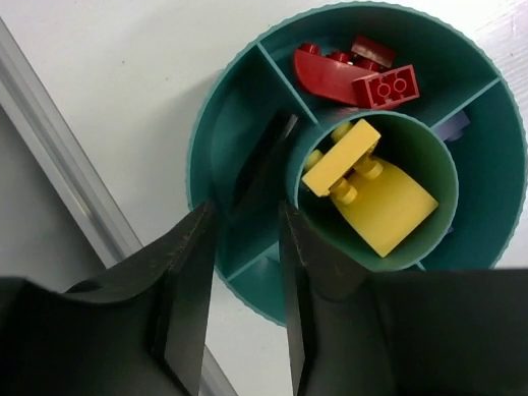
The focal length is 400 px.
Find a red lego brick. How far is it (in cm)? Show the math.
Position in the image: (386, 91)
Edge pixels: (357, 97), (417, 82)
Size in the image = √((417 - 357)² + (97 - 82)²) = 62 px
Actual size ≈ 2.8 cm
Distance from the camera = focal length · actual size / size in the image = 400 · 2.8 / 62 = 18.1 cm
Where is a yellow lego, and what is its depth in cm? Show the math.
Position in the image: (376, 198)
Edge pixels: (346, 218), (401, 170)
Size in the image = √((401 - 346)² + (218 - 170)²) = 73 px
Actual size ≈ 2.9 cm
Distance from the camera = focal length · actual size / size in the image = 400 · 2.9 / 73 = 15.9 cm
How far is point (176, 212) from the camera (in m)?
0.267
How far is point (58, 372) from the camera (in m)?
0.043
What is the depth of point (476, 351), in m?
0.030
